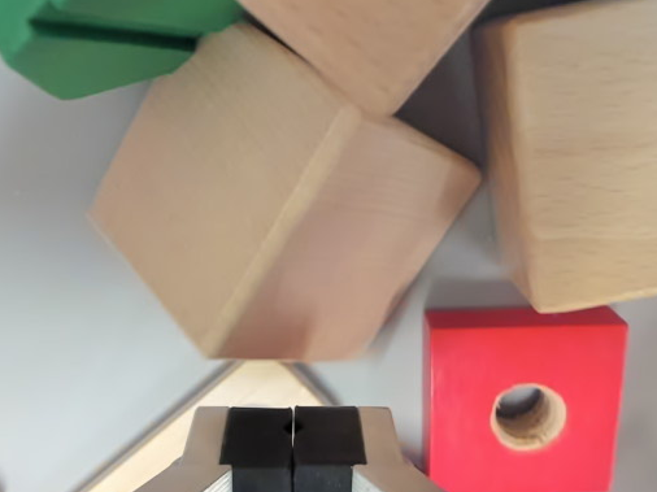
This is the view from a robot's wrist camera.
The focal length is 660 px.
- From the viewpoint of this shot, is the surface at (92, 22) under 20 cm away? Write 1 for yes and 0 for no.
= 1
- From the viewpoint of this shot, is the surface at (353, 336) under 24 cm away? Write 1 for yes and 0 for no.
= 1
- From the viewpoint of this shot, is the surface at (399, 243) under 19 cm away? Write 1 for yes and 0 for no.
= 1
- From the viewpoint of this shot, is the surface at (375, 60) under 10 cm away? Write 1 for yes and 0 for no.
= 1
- From the viewpoint of this shot, is the surface at (122, 43) under 20 cm away? Write 1 for yes and 0 for no.
= 1
- From the viewpoint of this shot, is the surface at (252, 57) under 5 cm away? Write 1 for yes and 0 for no.
= 0
